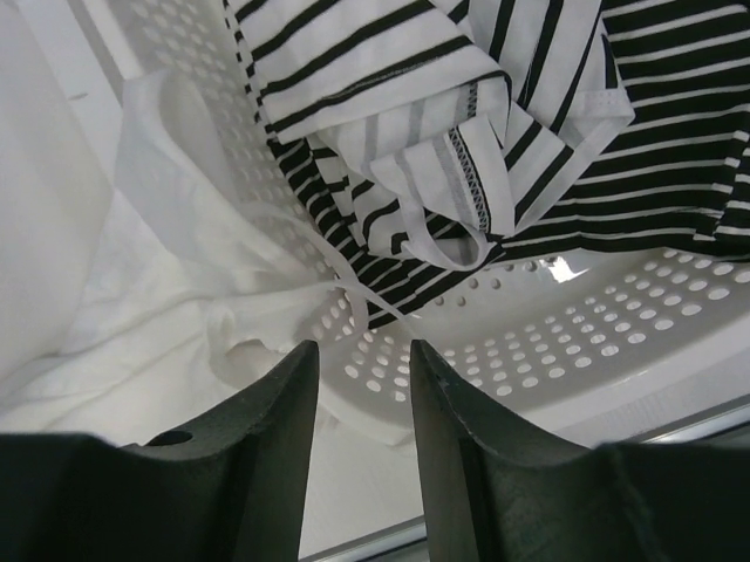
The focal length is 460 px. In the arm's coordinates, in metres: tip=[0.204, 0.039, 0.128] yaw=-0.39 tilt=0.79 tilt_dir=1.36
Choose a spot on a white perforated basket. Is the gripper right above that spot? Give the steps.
White perforated basket: at (526, 340)
Spot straight below the gripper: (397, 306)
Gap right in the image ≈ 0.065 m
Gap up in the image ≈ -0.014 m
Image right, in the arm's axes = (cos(yaw), sin(yaw)) = (cos(-0.39), sin(-0.39)) = (0.925, -0.380)
Image up, in the arm's axes = (-sin(yaw), cos(yaw)) = (0.380, 0.925)
Move = gap right · image right + gap up · image up = 0.065 · (0.925, -0.380) + (-0.014) · (0.380, 0.925) = (0.055, -0.038) m
New position = tip + move = (0.204, 0.039) + (0.055, -0.038) = (0.259, 0.001) m
Distance to move = √(0.055² + (-0.038)²) = 0.067 m
Lined up (within 0.02 m)? 0.067 ≥ 0.02, so no
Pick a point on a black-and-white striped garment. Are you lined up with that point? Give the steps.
Black-and-white striped garment: at (469, 95)
Spot straight below the gripper: (397, 306)
Gap right in the image ≈ 0.034 m
Gap up in the image ≈ 0.092 m
Image right, in the arm's axes = (cos(yaw), sin(yaw)) = (cos(-0.39), sin(-0.39)) = (0.925, -0.380)
Image up, in the arm's axes = (-sin(yaw), cos(yaw)) = (0.380, 0.925)
Move = gap right · image right + gap up · image up = 0.034 · (0.925, -0.380) + 0.092 · (0.380, 0.925) = (0.066, 0.072) m
New position = tip + move = (0.204, 0.039) + (0.066, 0.072) = (0.270, 0.111) m
Distance to move = √(0.066² + 0.072²) = 0.098 m
Lined up (within 0.02 m)? 0.098 ≥ 0.02, so no
